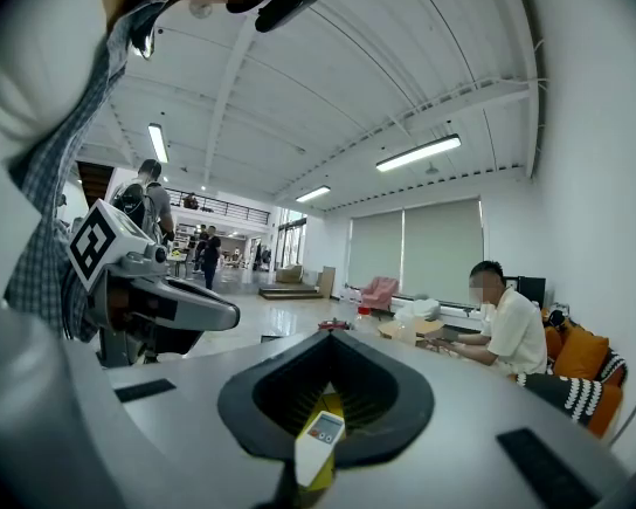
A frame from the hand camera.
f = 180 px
(1) Ranking the spot at pixel (463, 243) and the spot at pixel (368, 303) by distance from the camera, which comes out farther? Reply in plain English.
Solution: Comparing how far the spot at pixel (463, 243) and the spot at pixel (368, 303) are from the camera, the farther is the spot at pixel (368, 303).
(2) Find the distance between the spot at pixel (292, 254) and the camera. Reply in plain English.
Solution: Seen from the camera, the spot at pixel (292, 254) lies at a depth of 515 centimetres.
(3) Can you tell me which is farther away, the spot at pixel (393, 295) or the spot at pixel (343, 158)? Reply in plain English.
Solution: Seen from the camera, of the spot at pixel (393, 295) and the spot at pixel (343, 158) the further one is the spot at pixel (393, 295).
(4) Please give distance of the spot at pixel (463, 243) from the spot at pixel (292, 254). Reply in plain English.
Solution: Measured in 3D, the distance from the spot at pixel (463, 243) to the spot at pixel (292, 254) is 425 centimetres.
(5) Depth-wise, the spot at pixel (207, 128) or the spot at pixel (261, 163): which comes first? Reply in plain English.
Solution: Between the spot at pixel (207, 128) and the spot at pixel (261, 163), the one closer to the camera is the spot at pixel (207, 128).
